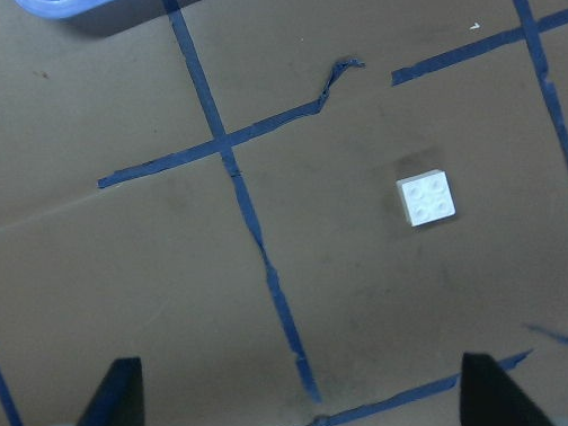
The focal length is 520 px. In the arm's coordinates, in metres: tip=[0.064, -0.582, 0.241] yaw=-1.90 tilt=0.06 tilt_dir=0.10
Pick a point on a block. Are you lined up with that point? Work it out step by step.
Block: pixel (424, 193)
Where the gripper would land: (285, 237)
Offset right in the picture ≈ 0.099 m
Offset up in the picture ≈ 0.034 m
Picture right, in the arm's axes = (cos(yaw), sin(yaw)) = (cos(-1.90), sin(-1.90)) = (-0.323, -0.946)
Picture up, in the arm's axes = (-sin(yaw), cos(yaw)) = (0.946, -0.323)
Move = offset right × picture right + offset up × picture up = 0.099 × (-0.323, -0.946) + 0.034 × (0.946, -0.323) = (0.000, -0.105) m
Target = tip + move = (0.064, -0.582) + (0.000, -0.105) = (0.064, -0.687) m
Distance to move = √(0.000² + (-0.105)²) = 0.105 m
Lined up (within 0.02 m)? 0.105 ≥ 0.02, so no
